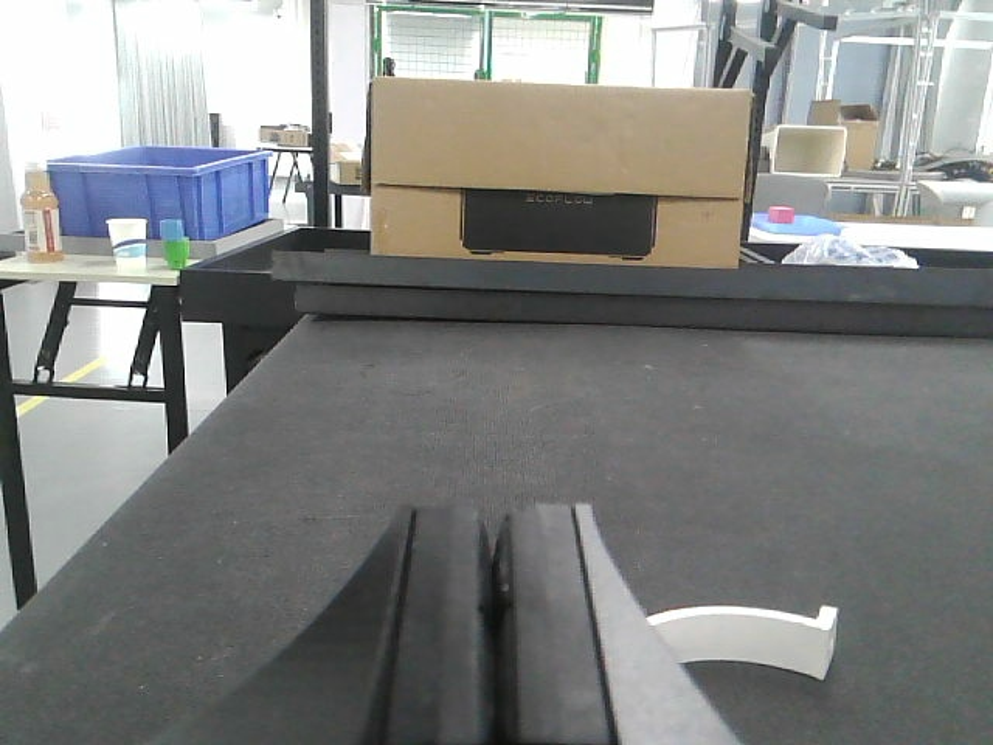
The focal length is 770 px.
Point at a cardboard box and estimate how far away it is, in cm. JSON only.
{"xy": [494, 171], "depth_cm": 92.8}
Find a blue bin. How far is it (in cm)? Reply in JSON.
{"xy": [211, 187], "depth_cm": 151.2}
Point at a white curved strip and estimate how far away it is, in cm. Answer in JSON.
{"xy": [795, 643], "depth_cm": 35.7}
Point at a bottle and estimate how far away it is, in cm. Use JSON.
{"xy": [42, 239], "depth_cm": 140.0}
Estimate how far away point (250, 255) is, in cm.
154.7
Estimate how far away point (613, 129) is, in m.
0.922
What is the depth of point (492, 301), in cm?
94.6
